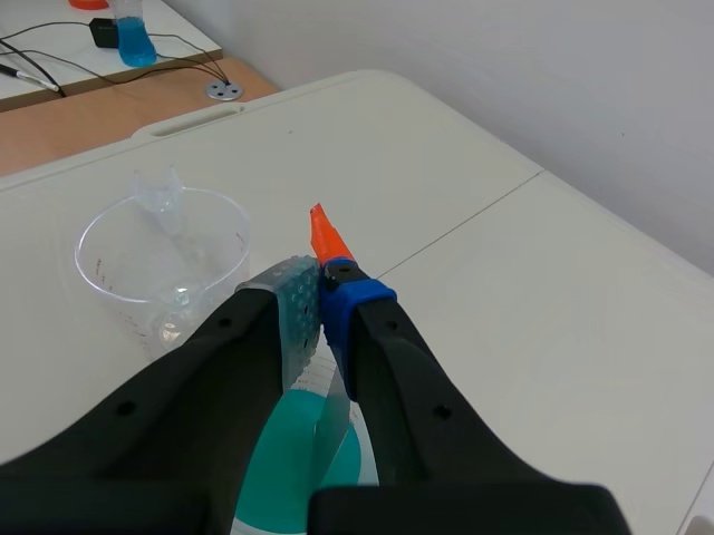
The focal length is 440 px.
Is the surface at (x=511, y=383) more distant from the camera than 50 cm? no
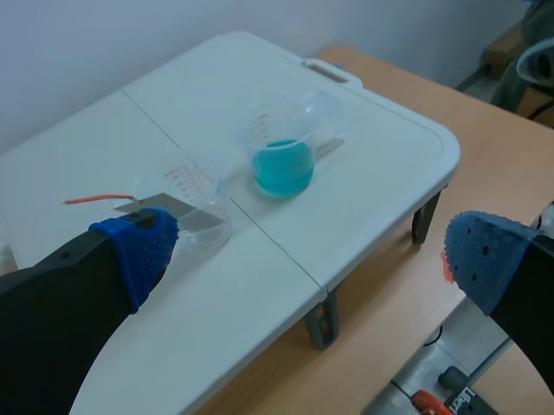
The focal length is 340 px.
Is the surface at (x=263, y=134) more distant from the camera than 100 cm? no
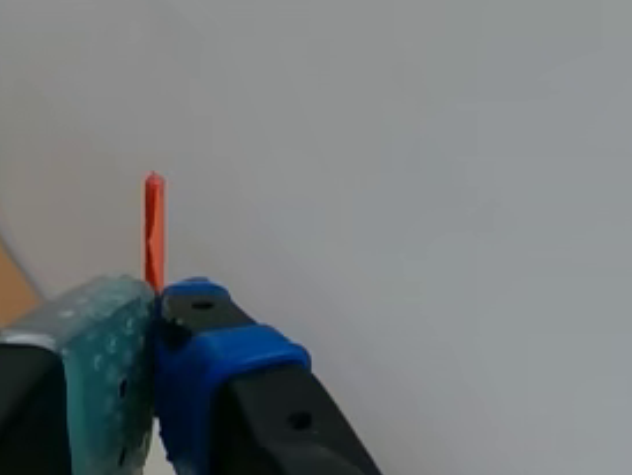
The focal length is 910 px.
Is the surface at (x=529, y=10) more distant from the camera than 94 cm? no
